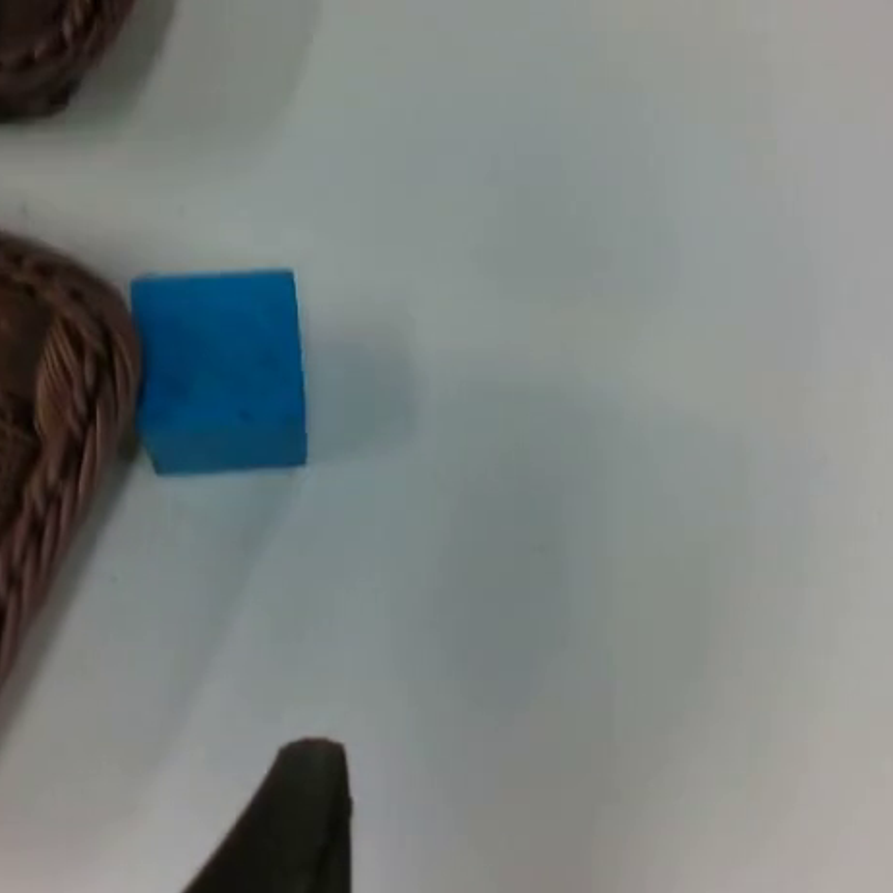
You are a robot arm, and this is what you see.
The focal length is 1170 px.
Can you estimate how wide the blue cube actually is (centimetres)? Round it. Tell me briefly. Around 5 cm, I'd say.
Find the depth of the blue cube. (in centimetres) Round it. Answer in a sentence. The depth is 35 cm.
